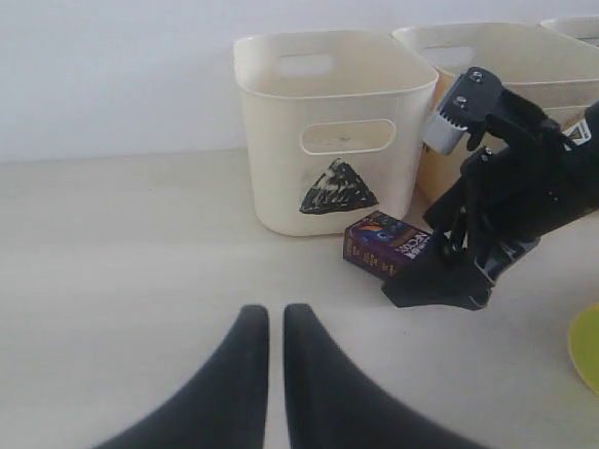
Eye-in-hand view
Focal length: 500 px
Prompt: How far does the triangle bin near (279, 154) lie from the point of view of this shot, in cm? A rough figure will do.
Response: Depth: 43 centimeters.

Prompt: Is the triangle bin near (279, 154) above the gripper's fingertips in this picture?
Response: Yes.

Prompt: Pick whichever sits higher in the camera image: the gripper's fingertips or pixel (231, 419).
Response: In the camera image, the gripper's fingertips appear higher than pixel (231, 419).

